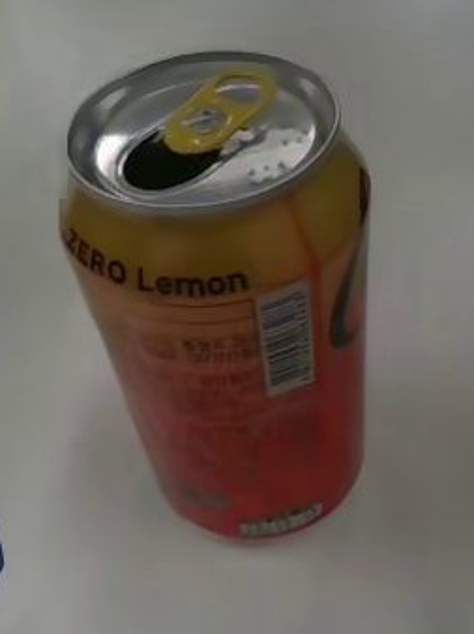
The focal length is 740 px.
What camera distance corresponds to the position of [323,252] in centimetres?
14.0

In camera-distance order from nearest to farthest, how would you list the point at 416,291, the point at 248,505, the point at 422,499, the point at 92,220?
the point at 92,220 → the point at 248,505 → the point at 422,499 → the point at 416,291

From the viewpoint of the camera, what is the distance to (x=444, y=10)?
16.73 inches

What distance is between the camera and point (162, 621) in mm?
205

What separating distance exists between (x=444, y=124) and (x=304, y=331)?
0.235 m

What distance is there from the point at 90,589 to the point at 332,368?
10.4cm

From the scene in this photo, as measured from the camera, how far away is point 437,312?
0.269 metres

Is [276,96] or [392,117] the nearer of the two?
[276,96]

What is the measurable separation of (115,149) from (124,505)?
124mm

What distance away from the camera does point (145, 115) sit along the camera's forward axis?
154 millimetres

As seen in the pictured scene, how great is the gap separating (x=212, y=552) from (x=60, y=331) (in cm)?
11.2

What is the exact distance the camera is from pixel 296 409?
0.557ft

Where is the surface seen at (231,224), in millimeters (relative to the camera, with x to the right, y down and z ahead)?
(-1, -17, 133)

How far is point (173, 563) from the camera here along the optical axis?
8.52 inches

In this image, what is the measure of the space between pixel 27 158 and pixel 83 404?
0.162 meters

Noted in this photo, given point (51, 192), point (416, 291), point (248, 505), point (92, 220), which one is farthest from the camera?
point (51, 192)

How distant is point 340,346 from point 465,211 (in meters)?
0.166

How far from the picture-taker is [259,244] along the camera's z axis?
135mm

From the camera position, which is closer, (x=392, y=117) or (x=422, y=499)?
(x=422, y=499)

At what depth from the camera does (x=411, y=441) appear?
233 mm

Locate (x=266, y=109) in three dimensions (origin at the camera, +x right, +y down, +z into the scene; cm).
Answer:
(0.6, -4.1, 14.8)

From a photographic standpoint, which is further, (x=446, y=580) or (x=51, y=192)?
(x=51, y=192)

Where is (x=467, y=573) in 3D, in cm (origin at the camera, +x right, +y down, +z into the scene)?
(6.5, 7.2, 20.2)
